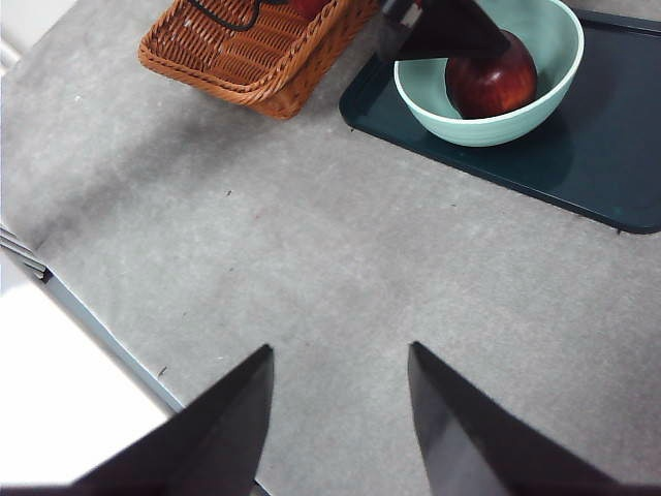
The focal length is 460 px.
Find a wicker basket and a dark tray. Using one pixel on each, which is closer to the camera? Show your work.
Wicker basket: at (264, 83), depth ~ 36.9 cm
Dark tray: at (591, 160), depth ~ 31.1 cm
Comparison: 31.1 < 36.9
Closer to the camera: dark tray
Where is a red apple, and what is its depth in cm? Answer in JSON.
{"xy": [492, 87], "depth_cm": 30.0}
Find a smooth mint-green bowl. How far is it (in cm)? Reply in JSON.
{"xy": [544, 25], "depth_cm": 31.5}
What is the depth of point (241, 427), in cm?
9.3
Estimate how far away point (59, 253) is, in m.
0.455
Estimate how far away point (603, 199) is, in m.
0.296
